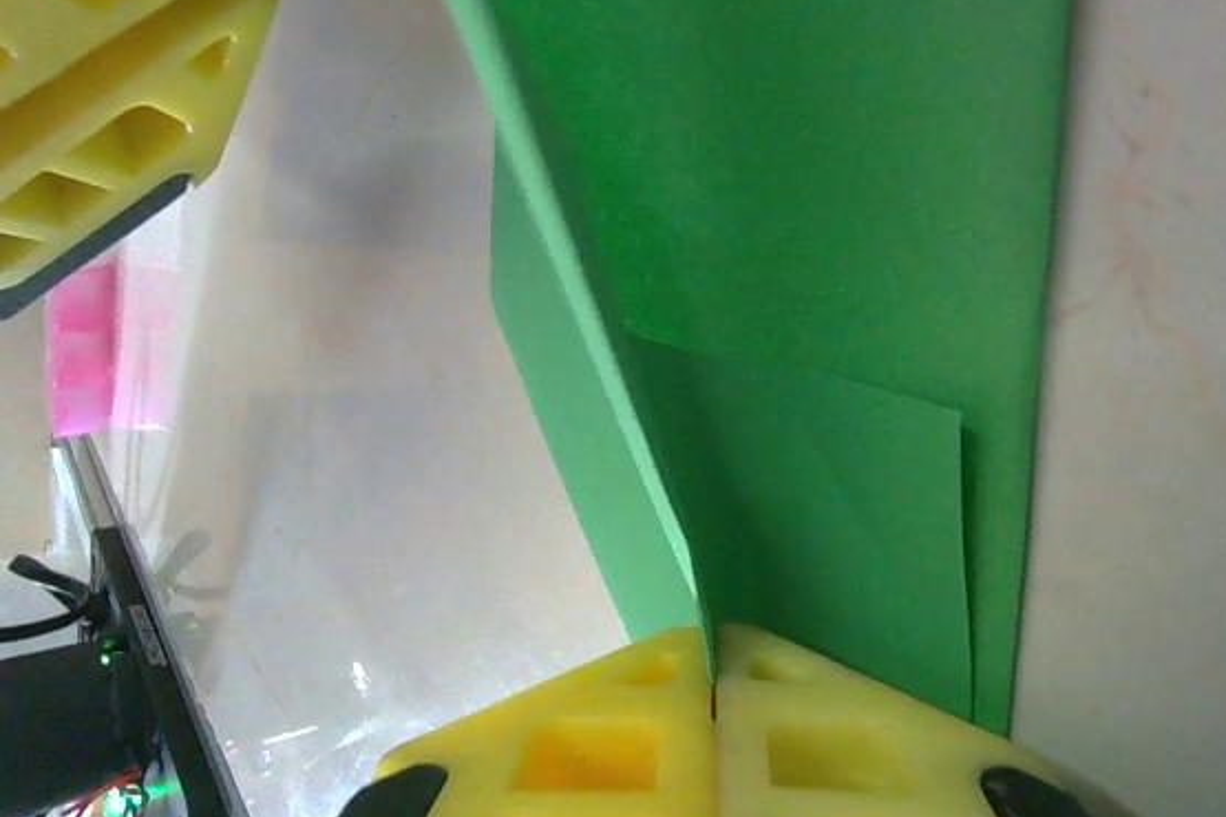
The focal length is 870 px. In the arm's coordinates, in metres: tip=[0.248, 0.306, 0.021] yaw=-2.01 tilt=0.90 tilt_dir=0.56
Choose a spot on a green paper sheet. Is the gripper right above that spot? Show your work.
Green paper sheet: at (787, 40)
Spot straight below the gripper: (781, 648)
Offset right in the picture ≈ 0.010 m
Offset up in the picture ≈ 0.066 m
Picture right, in the arm's axes = (cos(yaw), sin(yaw)) = (cos(-2.01), sin(-2.01)) = (-0.425, -0.905)
Picture up, in the arm's axes = (-sin(yaw), cos(yaw)) = (0.905, -0.425)
Move = offset right × picture right + offset up × picture up = 0.010 × (-0.425, -0.905) + 0.066 × (0.905, -0.425) = (0.055, -0.037) m
Target = tip + move = (0.248, 0.306) + (0.055, -0.037) = (0.303, 0.269) m
Length of the move = √(0.055² + (-0.037)²) = 0.066 m
Lined up (within 0.02 m)? 0.066 ≥ 0.02, so no
